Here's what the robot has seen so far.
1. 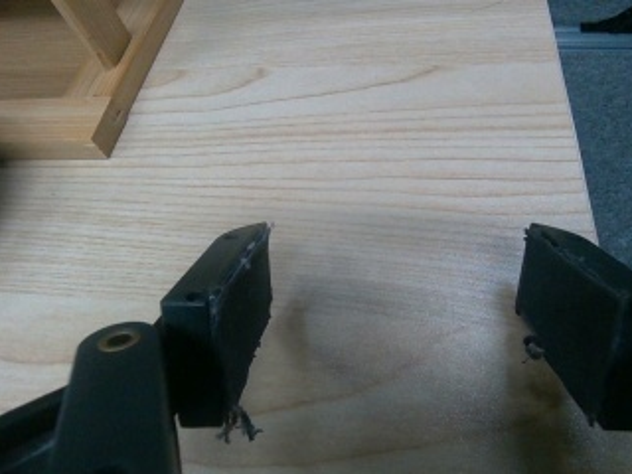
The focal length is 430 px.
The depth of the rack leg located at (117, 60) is 0.167 m.
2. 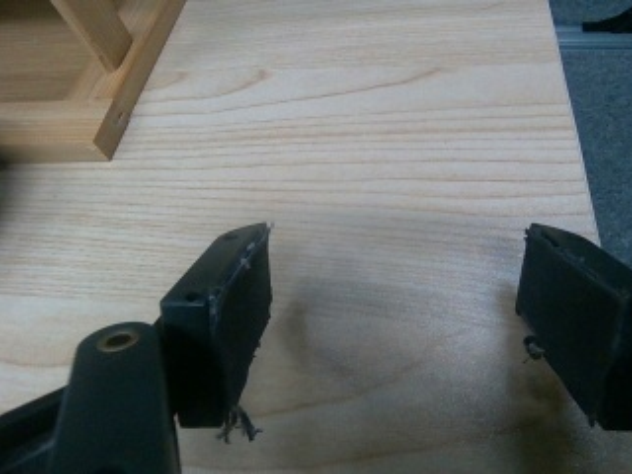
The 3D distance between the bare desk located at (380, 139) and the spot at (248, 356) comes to 0.085 m.
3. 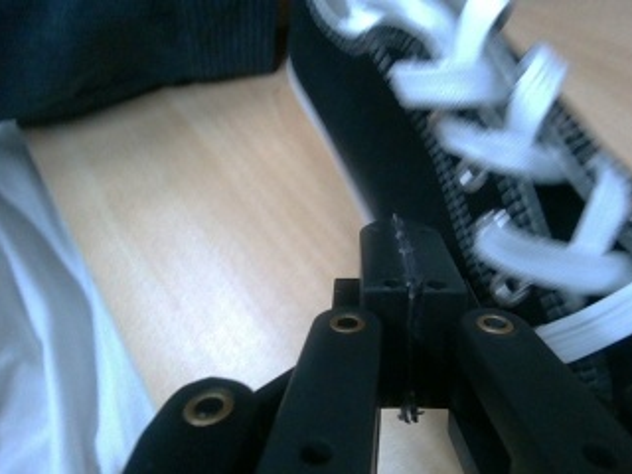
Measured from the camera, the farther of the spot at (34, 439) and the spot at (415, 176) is the spot at (34, 439).
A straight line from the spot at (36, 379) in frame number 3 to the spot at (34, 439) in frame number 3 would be 0.027 m long.
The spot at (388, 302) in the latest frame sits 0.079 m from the camera.
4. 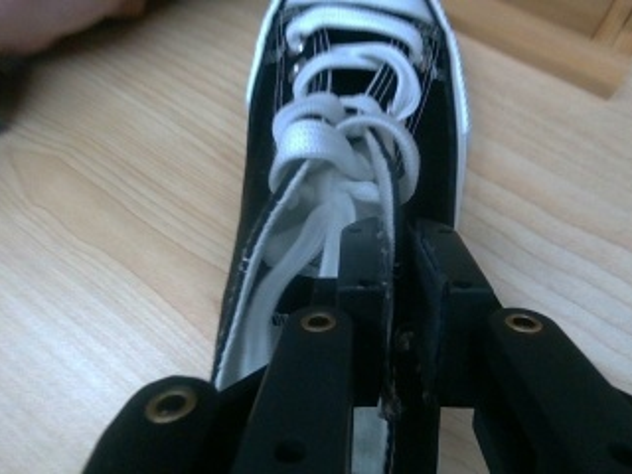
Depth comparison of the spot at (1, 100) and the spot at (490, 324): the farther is the spot at (1, 100).
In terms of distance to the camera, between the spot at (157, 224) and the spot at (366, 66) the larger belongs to the spot at (157, 224).
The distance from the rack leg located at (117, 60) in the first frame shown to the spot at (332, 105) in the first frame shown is 0.084 m.
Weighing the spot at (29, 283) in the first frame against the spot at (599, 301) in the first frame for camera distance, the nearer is the spot at (599, 301) in the first frame.
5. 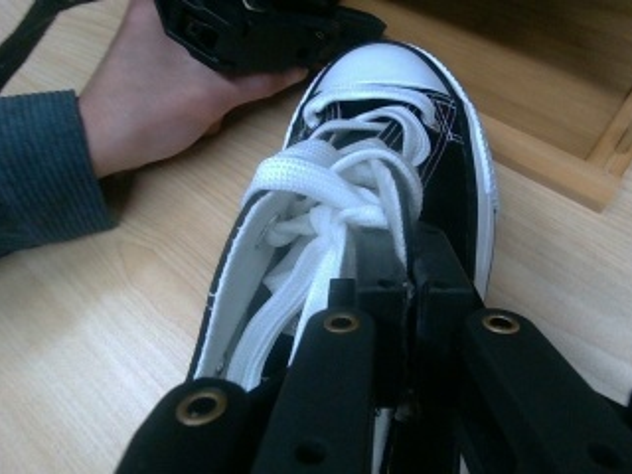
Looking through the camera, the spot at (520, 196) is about 0.237 m away.
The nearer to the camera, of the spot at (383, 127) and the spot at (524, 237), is the spot at (383, 127).
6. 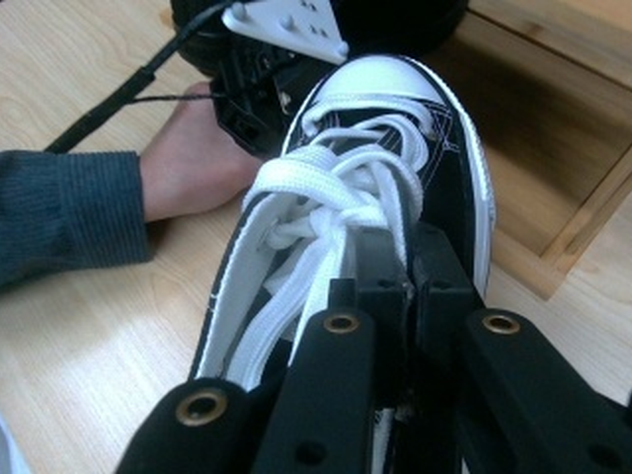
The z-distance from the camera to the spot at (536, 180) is 0.317 m.
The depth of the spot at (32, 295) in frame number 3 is 0.238 m.
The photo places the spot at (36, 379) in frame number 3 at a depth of 0.219 m.
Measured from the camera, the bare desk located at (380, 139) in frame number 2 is 0.139 m away.
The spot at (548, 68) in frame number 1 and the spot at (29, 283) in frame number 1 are 0.180 m apart.
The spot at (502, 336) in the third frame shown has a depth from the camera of 0.067 m.
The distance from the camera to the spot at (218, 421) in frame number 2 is 0.075 m.
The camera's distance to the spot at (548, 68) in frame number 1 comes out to 0.142 m.
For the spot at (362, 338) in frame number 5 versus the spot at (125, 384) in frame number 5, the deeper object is the spot at (125, 384) in frame number 5.
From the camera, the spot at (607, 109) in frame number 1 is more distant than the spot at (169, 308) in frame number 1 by 0.824 m.
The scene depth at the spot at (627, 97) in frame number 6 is 0.339 m.
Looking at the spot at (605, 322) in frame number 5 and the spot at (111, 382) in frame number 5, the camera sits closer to the spot at (605, 322) in frame number 5.
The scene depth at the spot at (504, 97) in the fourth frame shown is 0.200 m.
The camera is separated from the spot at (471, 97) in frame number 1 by 0.141 m.
